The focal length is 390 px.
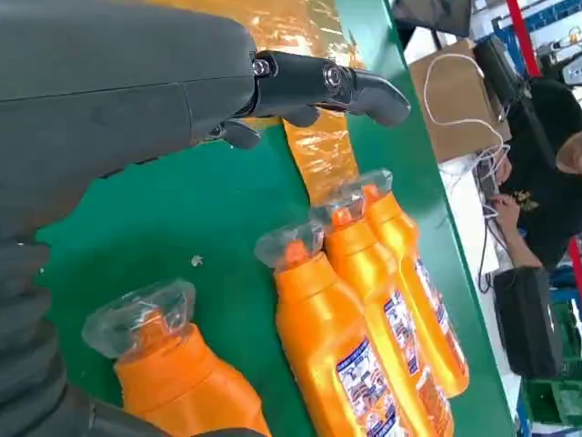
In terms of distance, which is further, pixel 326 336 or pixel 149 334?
pixel 326 336

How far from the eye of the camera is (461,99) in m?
0.713

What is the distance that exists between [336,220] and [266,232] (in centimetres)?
7.2

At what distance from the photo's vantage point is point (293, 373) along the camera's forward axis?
350 millimetres

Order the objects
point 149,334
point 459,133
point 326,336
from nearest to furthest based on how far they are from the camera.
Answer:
point 149,334 → point 326,336 → point 459,133

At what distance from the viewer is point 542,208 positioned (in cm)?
109.6

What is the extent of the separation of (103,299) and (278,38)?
0.350 metres

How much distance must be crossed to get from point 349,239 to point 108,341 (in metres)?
0.238

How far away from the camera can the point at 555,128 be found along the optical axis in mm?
1061

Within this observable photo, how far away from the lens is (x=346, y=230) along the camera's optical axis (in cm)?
38.7

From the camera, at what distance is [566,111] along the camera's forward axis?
1058mm

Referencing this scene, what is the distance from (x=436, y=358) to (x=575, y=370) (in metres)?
2.756

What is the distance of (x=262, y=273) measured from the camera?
35.7cm

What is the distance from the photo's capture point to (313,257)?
1.094 ft

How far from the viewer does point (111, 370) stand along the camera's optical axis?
0.790ft

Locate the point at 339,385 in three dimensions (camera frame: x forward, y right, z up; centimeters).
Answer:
(31.8, 4.0, -13.8)

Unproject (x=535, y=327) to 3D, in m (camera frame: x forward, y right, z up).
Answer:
(0.880, 0.577, -0.257)

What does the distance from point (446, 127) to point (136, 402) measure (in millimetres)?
703

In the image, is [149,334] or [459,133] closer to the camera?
[149,334]

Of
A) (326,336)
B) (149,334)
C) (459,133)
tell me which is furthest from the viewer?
(459,133)

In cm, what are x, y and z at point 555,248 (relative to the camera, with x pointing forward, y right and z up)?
(109.8, 77.8, -9.0)

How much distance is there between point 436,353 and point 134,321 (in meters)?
0.353
